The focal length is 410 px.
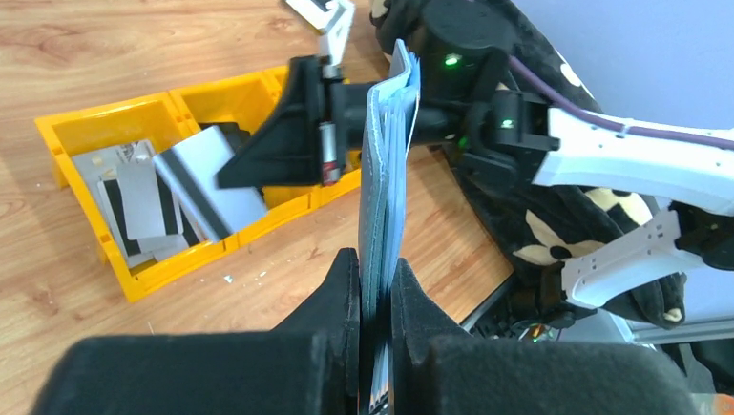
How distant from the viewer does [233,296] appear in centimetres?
47.6

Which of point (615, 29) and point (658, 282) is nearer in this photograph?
point (658, 282)

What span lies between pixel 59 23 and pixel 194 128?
221 millimetres

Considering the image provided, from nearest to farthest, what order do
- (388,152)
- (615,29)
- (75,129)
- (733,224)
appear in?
1. (388,152)
2. (733,224)
3. (75,129)
4. (615,29)

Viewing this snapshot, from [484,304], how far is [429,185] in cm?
22.0

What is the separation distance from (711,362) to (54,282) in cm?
255.4

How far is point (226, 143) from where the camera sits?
0.34m

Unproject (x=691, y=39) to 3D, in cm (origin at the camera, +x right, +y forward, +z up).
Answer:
(53.0, 65.0, 27.5)

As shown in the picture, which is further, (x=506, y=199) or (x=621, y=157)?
(x=506, y=199)

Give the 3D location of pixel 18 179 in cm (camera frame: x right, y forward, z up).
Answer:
(-34.2, 41.1, 2.7)

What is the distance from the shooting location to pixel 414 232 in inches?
25.73

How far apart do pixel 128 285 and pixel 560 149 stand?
40.1cm

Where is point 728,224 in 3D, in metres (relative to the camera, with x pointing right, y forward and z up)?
(0.322, 0.351, -0.015)

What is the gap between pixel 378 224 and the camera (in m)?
0.11

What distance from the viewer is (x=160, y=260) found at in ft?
1.45

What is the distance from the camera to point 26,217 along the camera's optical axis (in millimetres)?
403

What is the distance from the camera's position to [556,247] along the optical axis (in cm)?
62.7

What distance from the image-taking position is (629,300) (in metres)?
0.59

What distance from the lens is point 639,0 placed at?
67.9 cm

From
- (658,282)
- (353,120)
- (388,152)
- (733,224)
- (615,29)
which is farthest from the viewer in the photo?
(615,29)

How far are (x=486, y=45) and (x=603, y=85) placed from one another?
2.052ft

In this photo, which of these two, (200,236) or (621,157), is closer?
(621,157)

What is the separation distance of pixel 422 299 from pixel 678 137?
1.121 ft
